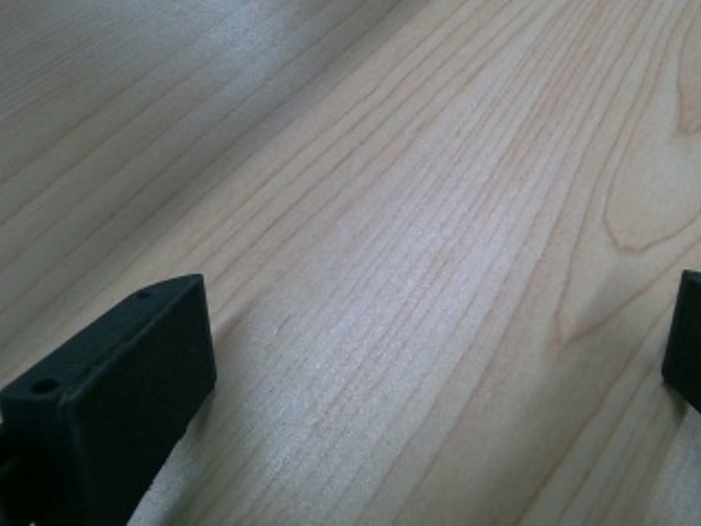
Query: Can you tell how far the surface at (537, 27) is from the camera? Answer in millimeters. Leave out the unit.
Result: 142
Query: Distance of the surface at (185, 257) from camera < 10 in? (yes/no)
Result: yes
